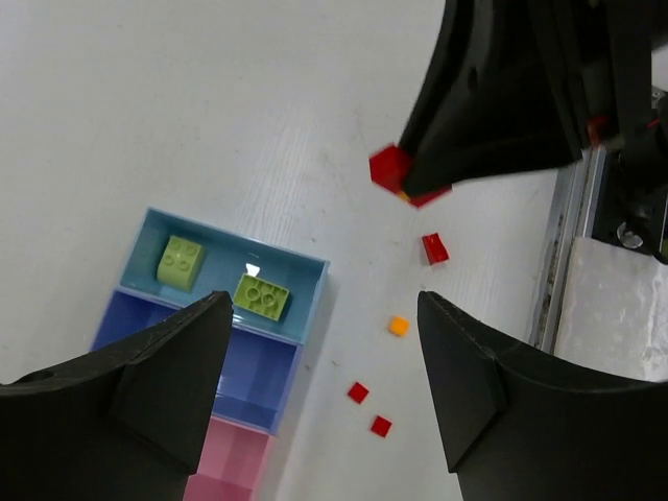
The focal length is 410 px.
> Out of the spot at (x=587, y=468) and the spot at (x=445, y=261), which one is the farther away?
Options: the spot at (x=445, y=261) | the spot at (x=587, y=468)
the spot at (x=445, y=261)
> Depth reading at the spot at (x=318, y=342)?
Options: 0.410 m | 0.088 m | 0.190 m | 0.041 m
0.410 m
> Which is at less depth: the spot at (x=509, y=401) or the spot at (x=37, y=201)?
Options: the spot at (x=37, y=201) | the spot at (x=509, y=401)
the spot at (x=509, y=401)
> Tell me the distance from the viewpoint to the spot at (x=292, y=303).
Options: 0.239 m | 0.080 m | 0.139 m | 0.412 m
0.412 m
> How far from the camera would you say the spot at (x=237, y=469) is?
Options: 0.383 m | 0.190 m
0.383 m
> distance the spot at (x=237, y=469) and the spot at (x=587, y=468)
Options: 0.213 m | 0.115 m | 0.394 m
0.394 m
